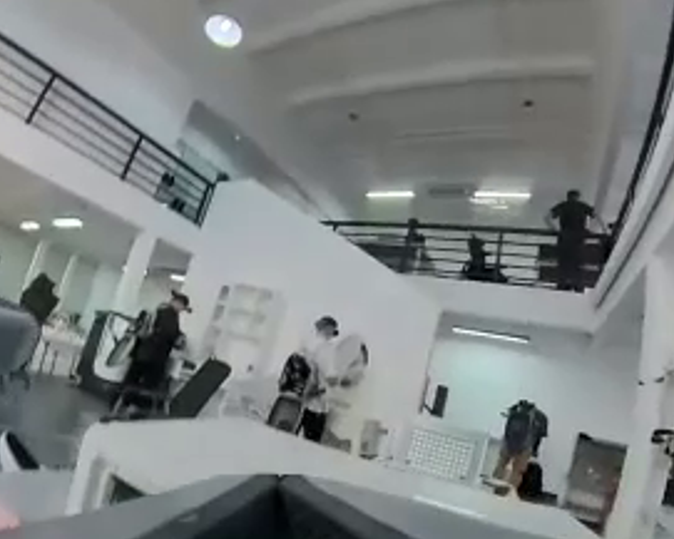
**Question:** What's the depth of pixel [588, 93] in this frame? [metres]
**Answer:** 4.831 metres

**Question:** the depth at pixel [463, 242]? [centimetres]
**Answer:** 554.7 centimetres

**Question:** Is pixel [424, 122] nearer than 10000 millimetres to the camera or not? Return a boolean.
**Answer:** true

